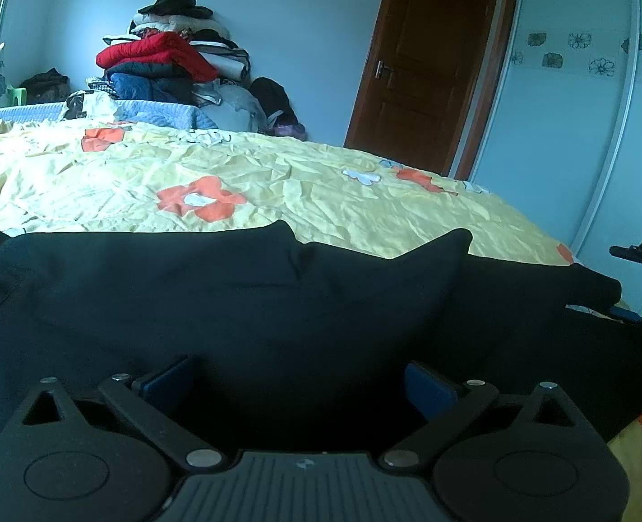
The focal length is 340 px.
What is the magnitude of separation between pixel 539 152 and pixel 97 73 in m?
2.82

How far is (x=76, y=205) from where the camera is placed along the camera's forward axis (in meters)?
0.25

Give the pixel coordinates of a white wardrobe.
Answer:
[579,128]

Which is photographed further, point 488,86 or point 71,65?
point 71,65

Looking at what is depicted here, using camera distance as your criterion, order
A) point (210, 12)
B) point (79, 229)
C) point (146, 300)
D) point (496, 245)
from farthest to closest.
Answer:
point (210, 12) → point (496, 245) → point (79, 229) → point (146, 300)

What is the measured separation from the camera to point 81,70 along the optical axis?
1.81m

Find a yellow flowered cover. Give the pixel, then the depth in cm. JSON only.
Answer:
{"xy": [263, 191], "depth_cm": 36.0}

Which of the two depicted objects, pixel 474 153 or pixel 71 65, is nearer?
pixel 474 153

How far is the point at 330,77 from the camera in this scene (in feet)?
7.05

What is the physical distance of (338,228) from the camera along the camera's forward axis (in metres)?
0.32

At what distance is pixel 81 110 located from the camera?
0.65m

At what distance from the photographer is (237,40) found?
1.93m

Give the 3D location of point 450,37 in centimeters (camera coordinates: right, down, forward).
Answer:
(97.0, -166.3, 195.1)

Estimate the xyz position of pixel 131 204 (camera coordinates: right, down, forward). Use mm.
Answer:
(-173, -54, 273)

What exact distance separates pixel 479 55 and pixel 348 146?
1304 mm

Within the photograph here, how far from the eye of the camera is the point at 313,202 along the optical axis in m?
0.37

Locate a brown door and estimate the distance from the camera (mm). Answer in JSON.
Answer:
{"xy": [421, 74], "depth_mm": 2117}

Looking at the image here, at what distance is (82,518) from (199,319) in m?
0.14

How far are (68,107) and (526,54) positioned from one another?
5.254 feet

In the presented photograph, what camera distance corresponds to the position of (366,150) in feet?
7.81
